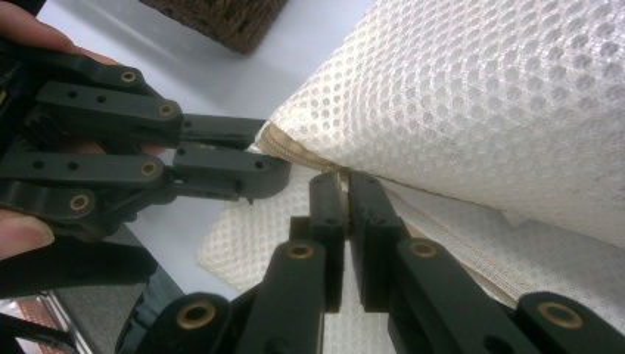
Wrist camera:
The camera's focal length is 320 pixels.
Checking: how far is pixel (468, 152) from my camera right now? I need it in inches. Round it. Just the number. 4
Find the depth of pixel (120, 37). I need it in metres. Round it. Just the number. 0.26
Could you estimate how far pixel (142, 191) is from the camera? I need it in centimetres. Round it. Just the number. 12
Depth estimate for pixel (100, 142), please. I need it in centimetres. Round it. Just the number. 14
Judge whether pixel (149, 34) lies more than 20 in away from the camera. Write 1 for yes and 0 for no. 0
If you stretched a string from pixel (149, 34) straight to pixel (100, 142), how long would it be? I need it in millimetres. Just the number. 145
